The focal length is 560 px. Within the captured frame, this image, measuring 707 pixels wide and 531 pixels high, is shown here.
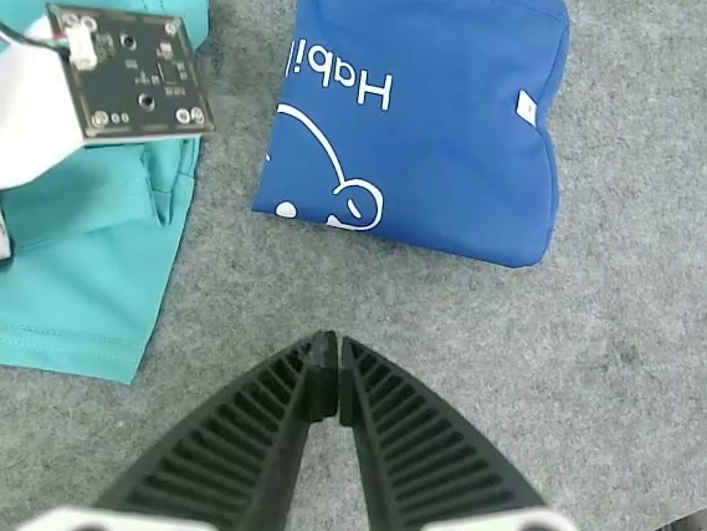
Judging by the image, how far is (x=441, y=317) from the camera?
0.306 meters

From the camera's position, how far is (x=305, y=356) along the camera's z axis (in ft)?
0.422

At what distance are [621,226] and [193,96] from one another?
0.920ft

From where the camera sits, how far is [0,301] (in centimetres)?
25.2

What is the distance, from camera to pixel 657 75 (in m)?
0.363

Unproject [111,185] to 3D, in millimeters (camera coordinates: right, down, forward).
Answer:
(-114, -38, 269)

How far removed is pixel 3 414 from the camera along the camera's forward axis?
0.249 metres

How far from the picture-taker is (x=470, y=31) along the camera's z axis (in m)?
0.303

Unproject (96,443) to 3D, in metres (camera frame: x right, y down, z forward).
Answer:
(-0.114, 0.079, 0.256)

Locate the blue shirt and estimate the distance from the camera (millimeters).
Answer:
(425, 122), 292 millimeters

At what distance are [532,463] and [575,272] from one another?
0.370 ft

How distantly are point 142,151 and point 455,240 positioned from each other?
160 mm

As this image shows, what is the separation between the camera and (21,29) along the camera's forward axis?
0.261 m

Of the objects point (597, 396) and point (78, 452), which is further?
point (597, 396)

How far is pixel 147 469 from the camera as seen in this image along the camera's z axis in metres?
0.088

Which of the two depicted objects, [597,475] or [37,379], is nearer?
[37,379]

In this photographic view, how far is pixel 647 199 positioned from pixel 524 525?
33.1 cm

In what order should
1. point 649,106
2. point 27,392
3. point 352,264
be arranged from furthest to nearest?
point 649,106, point 352,264, point 27,392
